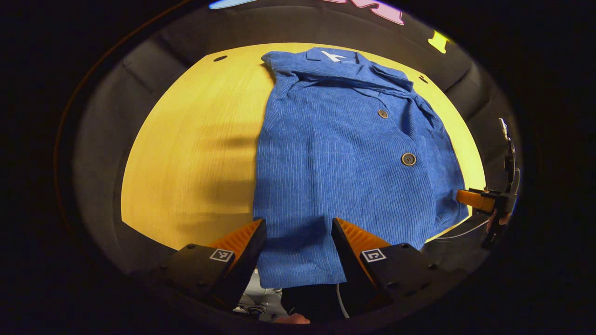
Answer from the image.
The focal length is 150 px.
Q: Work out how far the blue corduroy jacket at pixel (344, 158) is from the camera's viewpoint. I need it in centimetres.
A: The blue corduroy jacket at pixel (344, 158) is at a depth of 18.5 centimetres.
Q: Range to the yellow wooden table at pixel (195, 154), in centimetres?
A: The camera is separated from the yellow wooden table at pixel (195, 154) by 19.6 centimetres.
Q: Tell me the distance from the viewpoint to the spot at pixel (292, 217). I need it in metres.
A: From the lens, the spot at pixel (292, 217) is about 0.160 metres away.
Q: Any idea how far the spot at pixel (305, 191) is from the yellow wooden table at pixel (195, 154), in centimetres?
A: The straight-line distance between the spot at pixel (305, 191) and the yellow wooden table at pixel (195, 154) is 18.4 centimetres.
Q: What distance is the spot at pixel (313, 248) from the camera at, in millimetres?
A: The spot at pixel (313, 248) has a depth from the camera of 146 millimetres.
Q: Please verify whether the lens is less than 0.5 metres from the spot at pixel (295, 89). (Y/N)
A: Y.
